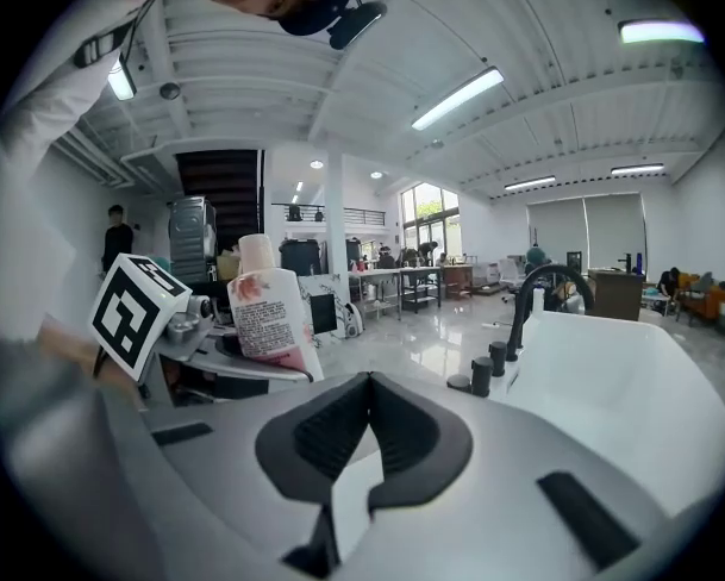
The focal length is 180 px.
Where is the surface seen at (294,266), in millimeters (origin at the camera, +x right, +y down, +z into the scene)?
(-1019, -362, 2585)

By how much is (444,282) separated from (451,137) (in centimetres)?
312.2

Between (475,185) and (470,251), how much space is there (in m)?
2.27

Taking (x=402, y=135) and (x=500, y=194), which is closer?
(x=402, y=135)

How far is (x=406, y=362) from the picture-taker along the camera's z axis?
5.384 ft

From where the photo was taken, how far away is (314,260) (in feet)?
8.94

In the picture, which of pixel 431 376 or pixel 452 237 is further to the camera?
pixel 452 237

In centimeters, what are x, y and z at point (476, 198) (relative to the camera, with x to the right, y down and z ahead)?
(338.6, -273.5, 436.9)

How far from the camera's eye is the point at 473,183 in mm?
3756

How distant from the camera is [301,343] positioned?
6.53 inches

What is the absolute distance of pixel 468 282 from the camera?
4.00 meters

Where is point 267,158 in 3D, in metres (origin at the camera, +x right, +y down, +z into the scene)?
(-1.461, -1.973, 2.155)

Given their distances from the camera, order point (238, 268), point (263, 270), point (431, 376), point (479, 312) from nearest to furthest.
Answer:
point (263, 270), point (431, 376), point (238, 268), point (479, 312)

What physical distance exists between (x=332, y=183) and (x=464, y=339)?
282.9 centimetres

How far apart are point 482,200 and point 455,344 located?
5.08 meters

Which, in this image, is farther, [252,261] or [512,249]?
[512,249]

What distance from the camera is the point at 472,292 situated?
421.1 cm

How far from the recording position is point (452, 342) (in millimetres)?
1926

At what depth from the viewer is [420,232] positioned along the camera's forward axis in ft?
19.53

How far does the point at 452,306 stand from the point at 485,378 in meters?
3.40

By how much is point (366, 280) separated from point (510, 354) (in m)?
2.32

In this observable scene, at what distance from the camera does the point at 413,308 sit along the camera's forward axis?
10.956 ft

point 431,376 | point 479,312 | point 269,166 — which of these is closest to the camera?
point 431,376
